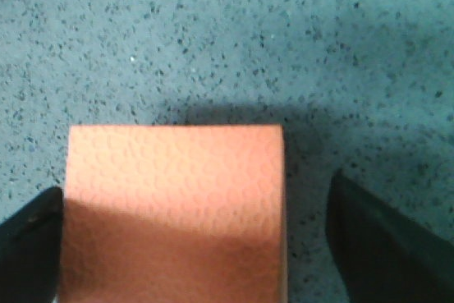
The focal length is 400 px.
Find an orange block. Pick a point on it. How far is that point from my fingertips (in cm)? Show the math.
Where the fingertips would meet: at (198, 211), depth ≈ 11.7 cm
Orange block: at (176, 214), depth ≈ 10.1 cm
Ahead = object depth - fingertip depth = 10.1 - 11.7 = -1.6 cm
Right of the fingertips ≈ -0.6 cm
Down from the fingertips ≈ -0.3 cm
Total distance = √(ahead² + right² + down²) = √((-1.6)² + (-0.6)² + (-0.3)²) = 1.7 cm
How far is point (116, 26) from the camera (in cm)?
18.8
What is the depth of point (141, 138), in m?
0.11
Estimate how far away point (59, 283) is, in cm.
10.2
